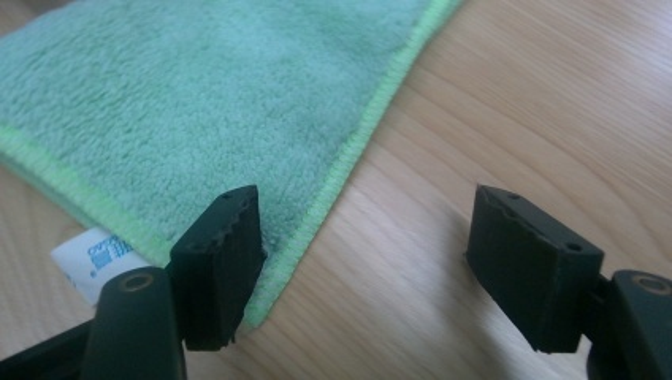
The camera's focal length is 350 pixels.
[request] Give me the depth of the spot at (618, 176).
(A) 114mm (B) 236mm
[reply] A
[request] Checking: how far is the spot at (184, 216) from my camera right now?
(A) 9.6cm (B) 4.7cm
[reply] A
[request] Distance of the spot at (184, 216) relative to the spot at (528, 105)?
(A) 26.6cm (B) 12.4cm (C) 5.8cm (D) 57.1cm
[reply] B
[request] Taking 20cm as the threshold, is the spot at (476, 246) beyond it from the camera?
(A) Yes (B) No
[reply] B
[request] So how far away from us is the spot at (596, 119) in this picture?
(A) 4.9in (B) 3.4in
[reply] A
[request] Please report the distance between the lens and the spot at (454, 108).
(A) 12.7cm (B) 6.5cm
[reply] A
